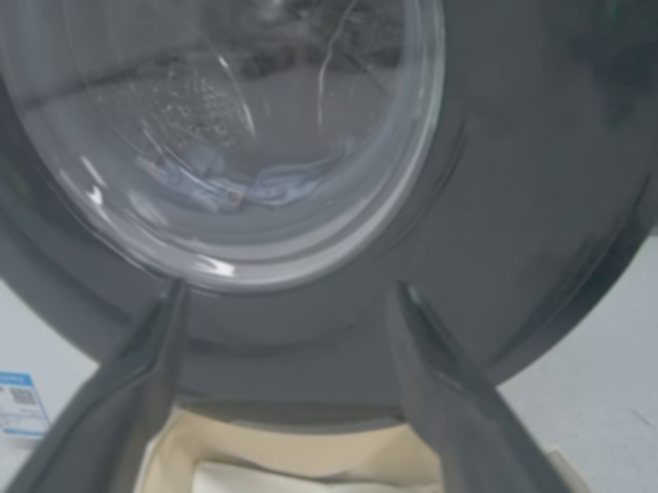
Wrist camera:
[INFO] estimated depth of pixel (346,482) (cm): 51
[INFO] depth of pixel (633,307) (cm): 93
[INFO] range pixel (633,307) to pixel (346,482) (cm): 70
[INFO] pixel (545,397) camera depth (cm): 72
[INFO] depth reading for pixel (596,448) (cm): 65
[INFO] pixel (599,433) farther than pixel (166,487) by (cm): 28
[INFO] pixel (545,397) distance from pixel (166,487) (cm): 55
